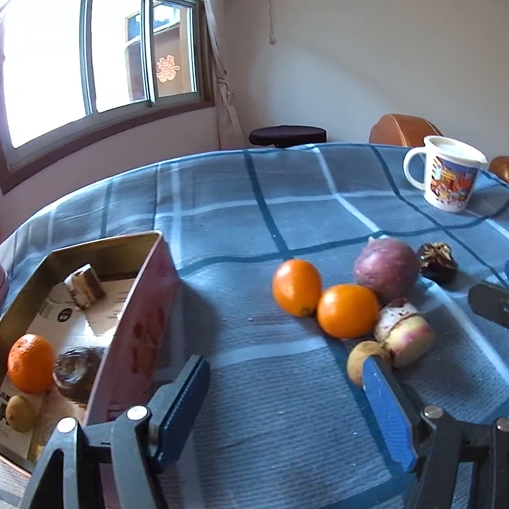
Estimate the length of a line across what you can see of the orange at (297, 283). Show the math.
Real size ≈ 3.8 cm
Edge pixels: (288, 312), (305, 261)
Apparent size = sqrt((305 - 288)^2 + (312 - 261)^2) = 54 px
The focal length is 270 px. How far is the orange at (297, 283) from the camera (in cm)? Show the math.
Depth = focal length * real size / apparent size = 270 * 3.8 / 54 = 19.0 cm
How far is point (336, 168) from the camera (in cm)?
35.3
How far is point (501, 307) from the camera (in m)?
0.097
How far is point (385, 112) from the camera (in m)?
1.828
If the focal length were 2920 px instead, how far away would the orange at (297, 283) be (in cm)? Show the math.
Depth = focal length * real size / apparent size = 2920 * 3.8 / 54 = 205.5 cm
